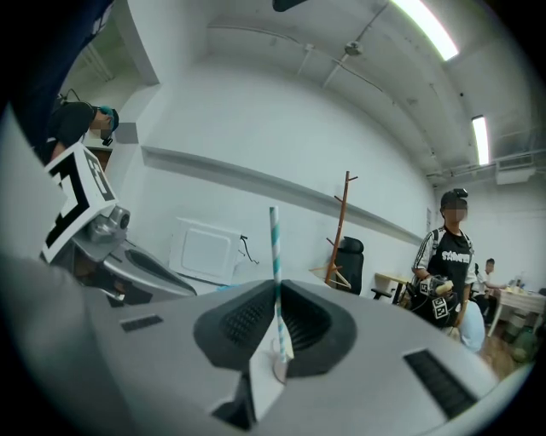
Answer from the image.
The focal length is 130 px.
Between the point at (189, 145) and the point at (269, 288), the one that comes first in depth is the point at (269, 288).
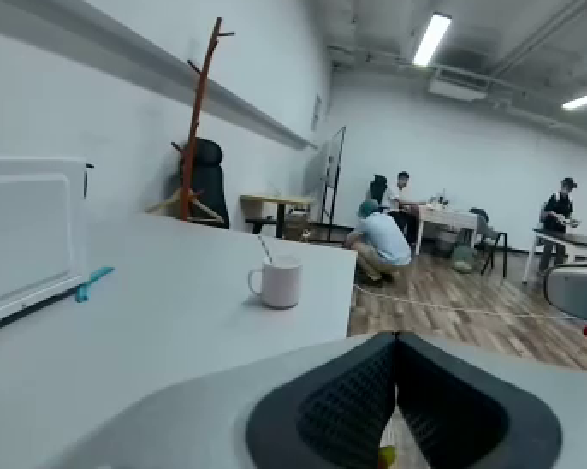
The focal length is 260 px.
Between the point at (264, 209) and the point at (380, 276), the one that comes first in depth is the point at (380, 276).
